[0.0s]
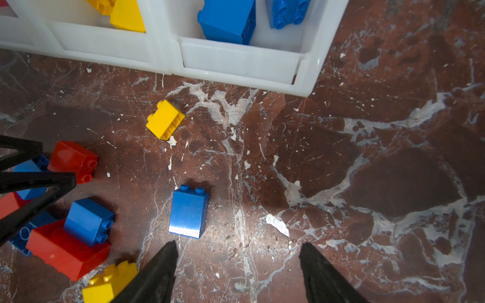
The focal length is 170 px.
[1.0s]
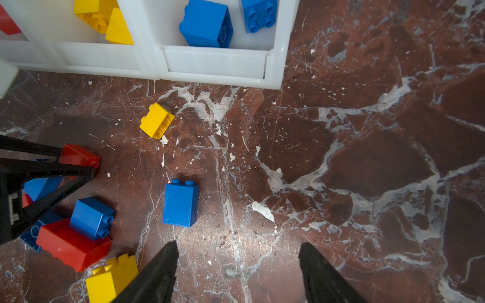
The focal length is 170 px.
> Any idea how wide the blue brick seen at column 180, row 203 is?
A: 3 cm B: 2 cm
A
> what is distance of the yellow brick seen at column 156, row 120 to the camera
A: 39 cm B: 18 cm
B
